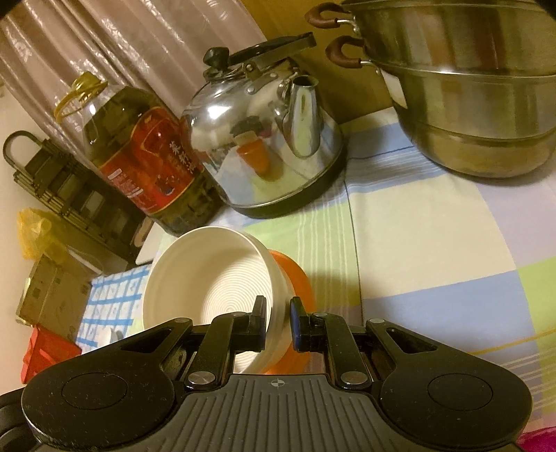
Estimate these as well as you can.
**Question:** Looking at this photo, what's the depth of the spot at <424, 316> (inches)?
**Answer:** About 8.0 in.

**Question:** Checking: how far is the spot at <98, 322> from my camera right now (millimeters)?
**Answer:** Close to 1042 mm.

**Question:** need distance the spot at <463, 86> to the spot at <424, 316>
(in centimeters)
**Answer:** About 21.3 cm.

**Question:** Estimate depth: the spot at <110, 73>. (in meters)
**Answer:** The camera is 1.030 m from the spot at <110, 73>.

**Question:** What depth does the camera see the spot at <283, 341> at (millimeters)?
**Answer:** The spot at <283, 341> sits about 135 mm away.

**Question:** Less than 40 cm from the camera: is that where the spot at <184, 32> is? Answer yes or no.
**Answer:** no

